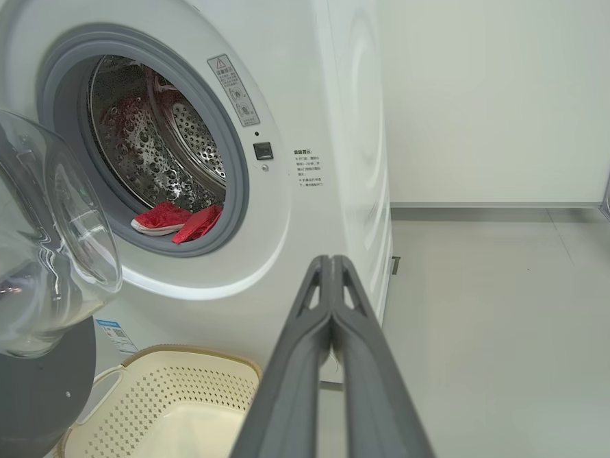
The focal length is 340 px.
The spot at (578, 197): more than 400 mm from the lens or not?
yes
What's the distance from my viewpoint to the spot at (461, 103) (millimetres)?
I'd estimate 782 mm.
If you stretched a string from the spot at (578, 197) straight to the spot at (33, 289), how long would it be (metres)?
That's roughly 1.06 m.
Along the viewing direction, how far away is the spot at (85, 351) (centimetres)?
Somewhere near 40 cm.
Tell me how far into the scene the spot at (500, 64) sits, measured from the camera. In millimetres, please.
Approximately 720 mm.
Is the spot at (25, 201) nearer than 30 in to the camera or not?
yes
